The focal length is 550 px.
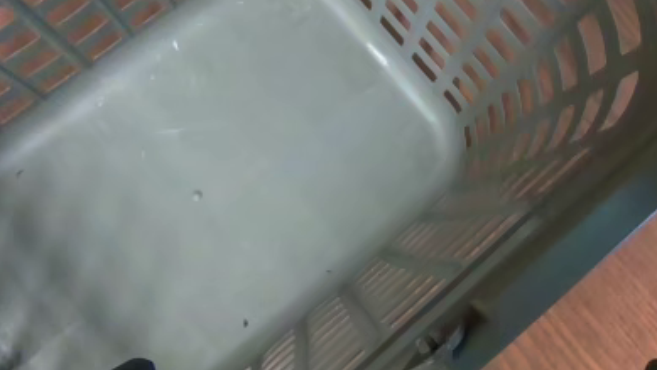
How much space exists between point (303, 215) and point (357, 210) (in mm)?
41

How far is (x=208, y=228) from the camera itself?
1.361 feet

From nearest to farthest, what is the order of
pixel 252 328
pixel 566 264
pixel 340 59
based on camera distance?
pixel 566 264, pixel 252 328, pixel 340 59

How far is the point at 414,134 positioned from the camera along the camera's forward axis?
428 mm

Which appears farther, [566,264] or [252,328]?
[252,328]

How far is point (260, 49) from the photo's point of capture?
435 millimetres

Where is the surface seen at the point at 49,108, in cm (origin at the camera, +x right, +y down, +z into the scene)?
(-19.7, -5.4, 41.8)

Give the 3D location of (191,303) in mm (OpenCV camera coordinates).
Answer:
(-97, 85, 407)

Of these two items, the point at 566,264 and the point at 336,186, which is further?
the point at 336,186

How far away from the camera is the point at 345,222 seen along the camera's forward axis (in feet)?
1.36

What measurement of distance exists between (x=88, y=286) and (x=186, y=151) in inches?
4.62

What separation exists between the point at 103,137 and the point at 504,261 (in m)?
0.34

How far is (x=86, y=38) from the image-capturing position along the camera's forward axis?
0.40m

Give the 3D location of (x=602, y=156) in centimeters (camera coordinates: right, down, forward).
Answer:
(9.7, -1.0, 18.5)

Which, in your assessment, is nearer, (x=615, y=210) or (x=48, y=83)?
(x=615, y=210)

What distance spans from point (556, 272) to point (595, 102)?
5.67 inches

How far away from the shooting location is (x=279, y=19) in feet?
1.44

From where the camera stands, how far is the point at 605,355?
1.339ft

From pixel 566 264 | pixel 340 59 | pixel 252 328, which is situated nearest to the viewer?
pixel 566 264

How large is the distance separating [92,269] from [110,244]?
0.02 meters

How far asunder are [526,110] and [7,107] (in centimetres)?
34.7

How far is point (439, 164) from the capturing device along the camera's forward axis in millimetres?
423

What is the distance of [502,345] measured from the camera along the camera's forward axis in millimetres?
146
